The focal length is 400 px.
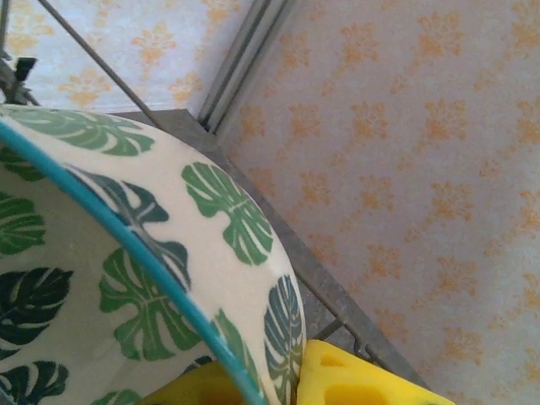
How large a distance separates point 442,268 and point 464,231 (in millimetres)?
56

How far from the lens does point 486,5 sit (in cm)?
39.4

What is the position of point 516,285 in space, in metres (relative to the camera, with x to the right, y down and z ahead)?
(0.282, 0.095, 0.434)

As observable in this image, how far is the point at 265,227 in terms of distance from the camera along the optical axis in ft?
0.281

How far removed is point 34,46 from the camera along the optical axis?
386mm

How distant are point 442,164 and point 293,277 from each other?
42.1 centimetres

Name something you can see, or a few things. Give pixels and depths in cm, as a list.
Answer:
- leaf-print bowl (117, 277): 12.7 cm

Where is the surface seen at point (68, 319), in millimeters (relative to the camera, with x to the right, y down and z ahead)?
(-63, 37, 127)

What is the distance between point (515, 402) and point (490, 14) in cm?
44.9

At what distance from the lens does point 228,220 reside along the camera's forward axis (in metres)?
0.073

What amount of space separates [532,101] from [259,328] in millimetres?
439

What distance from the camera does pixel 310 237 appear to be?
23.31 inches

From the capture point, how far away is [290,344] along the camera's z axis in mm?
71

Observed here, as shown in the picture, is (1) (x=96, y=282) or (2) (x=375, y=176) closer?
(1) (x=96, y=282)

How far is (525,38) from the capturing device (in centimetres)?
38.0

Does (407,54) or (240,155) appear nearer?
(407,54)

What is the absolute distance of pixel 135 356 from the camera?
4.99 inches

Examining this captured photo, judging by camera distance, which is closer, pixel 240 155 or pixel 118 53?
pixel 118 53
